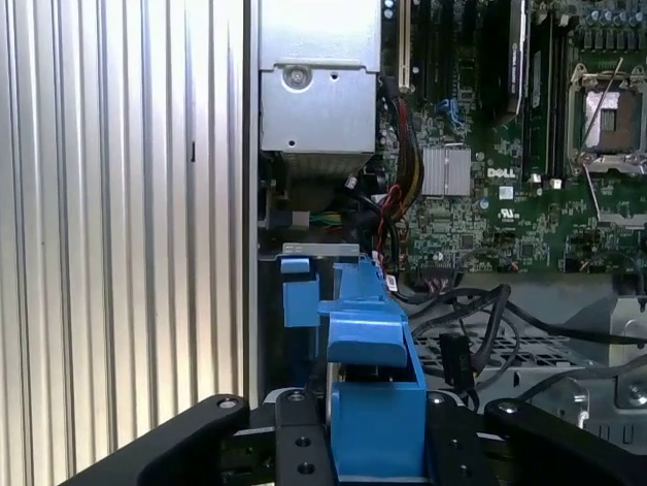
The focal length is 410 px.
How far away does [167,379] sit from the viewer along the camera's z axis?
14.99 inches

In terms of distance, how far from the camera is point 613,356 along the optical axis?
30.3cm

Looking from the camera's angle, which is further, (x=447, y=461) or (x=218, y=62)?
(x=218, y=62)

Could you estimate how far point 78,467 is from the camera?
0.378 m

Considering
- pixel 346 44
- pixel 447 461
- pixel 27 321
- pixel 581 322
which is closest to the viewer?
pixel 447 461

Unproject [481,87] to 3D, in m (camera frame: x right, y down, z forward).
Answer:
(0.138, -0.136, 0.355)

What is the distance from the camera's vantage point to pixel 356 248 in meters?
0.235

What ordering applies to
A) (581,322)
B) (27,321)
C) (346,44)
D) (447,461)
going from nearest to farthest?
(447,461) < (346,44) < (581,322) < (27,321)

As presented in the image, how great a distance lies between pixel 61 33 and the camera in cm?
36.6

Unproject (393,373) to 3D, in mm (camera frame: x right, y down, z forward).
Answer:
(19, 35, 110)

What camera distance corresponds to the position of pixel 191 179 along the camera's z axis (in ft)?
1.245

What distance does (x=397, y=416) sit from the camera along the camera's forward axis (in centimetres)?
10.2

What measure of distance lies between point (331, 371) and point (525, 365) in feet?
0.841

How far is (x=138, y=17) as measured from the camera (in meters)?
0.371

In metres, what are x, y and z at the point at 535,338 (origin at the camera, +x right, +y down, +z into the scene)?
(0.196, 0.089, 0.374)

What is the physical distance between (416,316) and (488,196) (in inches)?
5.06

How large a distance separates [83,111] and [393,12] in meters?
0.290

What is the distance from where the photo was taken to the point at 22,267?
37.2cm

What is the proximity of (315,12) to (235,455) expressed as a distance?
0.212 meters

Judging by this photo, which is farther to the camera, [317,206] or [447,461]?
[317,206]

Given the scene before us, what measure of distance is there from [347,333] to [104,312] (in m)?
0.342

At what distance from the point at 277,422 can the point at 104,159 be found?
35.1 cm

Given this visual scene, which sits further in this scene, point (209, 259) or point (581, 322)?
point (209, 259)
